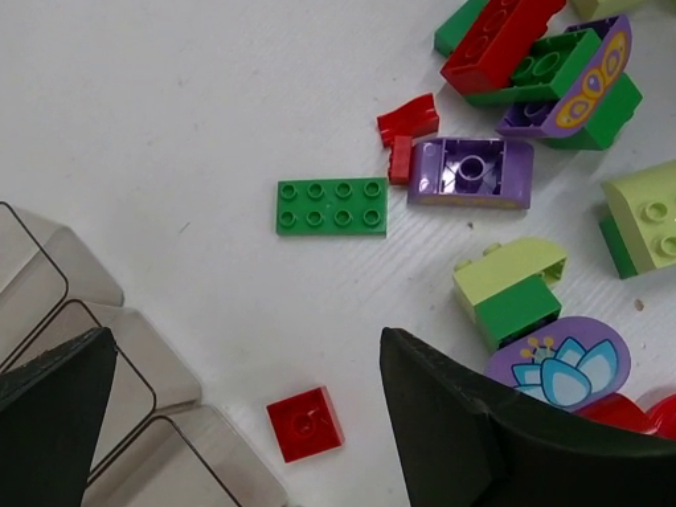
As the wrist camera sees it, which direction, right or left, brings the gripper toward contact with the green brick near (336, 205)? right
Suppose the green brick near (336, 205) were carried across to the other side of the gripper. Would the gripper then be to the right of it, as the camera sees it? yes
